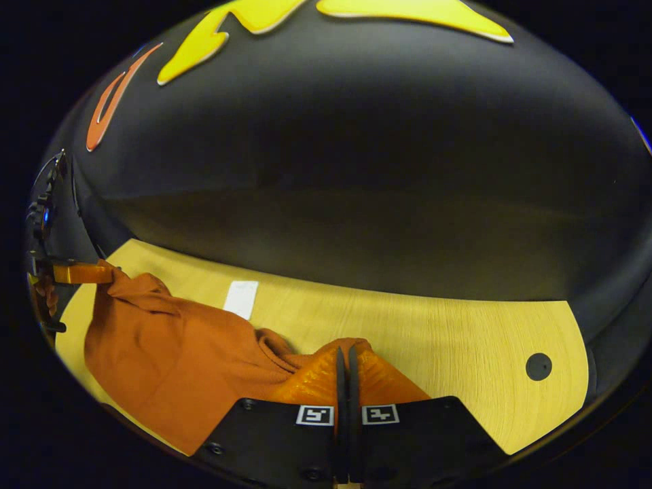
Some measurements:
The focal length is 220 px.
**Question:** Depth reading at pixel (529, 247)?
1. 749 mm
2. 354 mm
3. 167 mm
4. 1587 mm
**Answer:** 3. 167 mm

**Question:** how far pixel (178, 209) from pixel (384, 310)
1. 225 mm
2. 154 mm
3. 330 mm
**Answer:** 3. 330 mm

**Question:** For this photo, is pixel (178, 209) or pixel (436, 403) closer to the camera?
1. pixel (436, 403)
2. pixel (178, 209)
**Answer:** 1. pixel (436, 403)

**Question:** Is pixel (238, 188) out past 400 mm from the camera?
1. Yes
2. No
**Answer:** 2. No

**Question:** Looking at this photo, is pixel (384, 310) farther from the camera than pixel (477, 148)?
1. No
2. Yes
**Answer:** 2. Yes

**Question:** Estimate how far from the lens pixel (195, 155) is.
1. 192 mm
2. 99 mm
**Answer:** 1. 192 mm

**Question:** How far is pixel (238, 188) located from pixel (436, 403)?
1. 55 mm
2. 253 mm
3. 543 mm
4. 118 mm
**Answer:** 2. 253 mm

